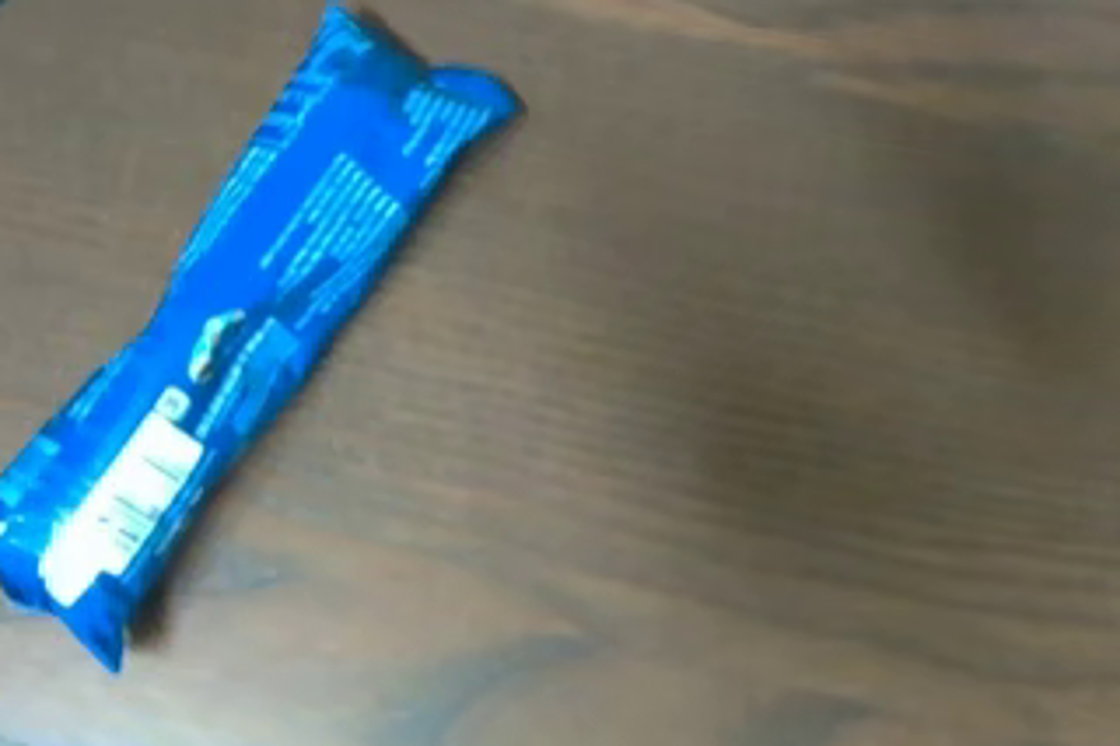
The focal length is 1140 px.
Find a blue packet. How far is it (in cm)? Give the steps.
Pixel: (211, 330)
Opposite edges: (16, 602), (411, 49)
Apparent size = sqrt((411 - 16)^2 + (602 - 49)^2) = 680 px
Physical size: about 17.0 cm
Distance from the camera = focal length * physical size / apparent size = 1140 * 17.0 / 680 = 28.5 cm
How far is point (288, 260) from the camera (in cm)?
28.2
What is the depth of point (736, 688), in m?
0.31
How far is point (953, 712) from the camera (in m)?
0.31
